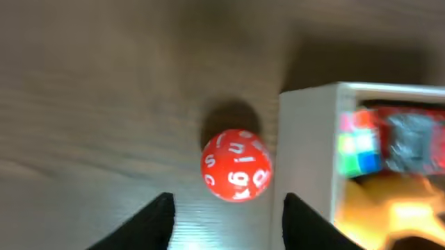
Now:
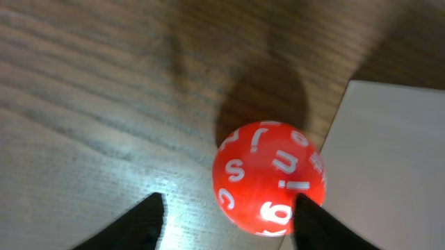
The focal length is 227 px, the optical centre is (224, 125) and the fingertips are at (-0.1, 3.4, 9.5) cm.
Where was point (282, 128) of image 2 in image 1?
[234, 131]
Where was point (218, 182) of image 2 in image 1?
[203, 171]
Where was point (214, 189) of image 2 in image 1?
[202, 177]
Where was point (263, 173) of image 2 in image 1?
[224, 157]
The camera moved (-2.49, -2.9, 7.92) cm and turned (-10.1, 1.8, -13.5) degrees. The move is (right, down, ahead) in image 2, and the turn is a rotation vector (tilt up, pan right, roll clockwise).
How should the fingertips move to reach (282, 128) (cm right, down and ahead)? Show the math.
Match in image 1: (234, 131)
Lens distortion: small
Corrected for the turn = (234, 131) rotated by (10.1, -1.8, 13.5) degrees = (230, 92)
Disparity in x = 230 - 282 = -52 px
Pixels from centre = 230 - 224 = 6 px
Depth = (focal length * move right - pixels from centre * move ahead) / disparity = (227 * (-2.49) - 6 * 7.92) / (-52) = (-565.23 - 47.52) / (-52) = -612.75 / (-52) = 11.8 cm
Right of the camera = (x - centre x) * depth / focal length = (282 - 224) * 11.8 / 227 = 3.0 cm
Down from the camera = (y - centre y) * depth / focal length = (128 - 125) * 11.8 / 227 = 0.2 cm
From the fingertips = (right, down, depth) - fingertips = (3.0, 0.2, 11.8) - (-0.1, 3.4, 9.5) = (3.1, -3.2, 2.3) cm
Between the fingers? no
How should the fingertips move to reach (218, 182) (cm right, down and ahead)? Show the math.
Match in image 1: (203, 171)
Lens distortion: small
Corrected for the turn = (203, 171) rotated by (10.1, -1.8, 13.5) degrees = (191, 124)
Disparity in y = 124 - 182 = -58 px
Pixels from centre = 124 - 125 = -1 px
Depth = (focal length * move down - pixels from centre * move ahead) / disparity = (227 * (-2.9) - (-1) * 7.92) / (-58) = (-658.3 - (-7.92)) / (-58) = -650.38 / (-58) = 11.2 cm
Right of the camera = (x - centre x) * depth / focal length = (218 - 224) * 11.2 / 227 = -0.3 cm
Down from the camera = (y - centre y) * depth / focal length = (182 - 125) * 11.2 / 227 = 2.8 cm
From the fingertips = (right, down, depth) - fingertips = (-0.3, 2.8, 11.2) - (-0.1, 3.4, 9.5) = (-0.2, -0.6, 1.7) cm
Between the fingers? no
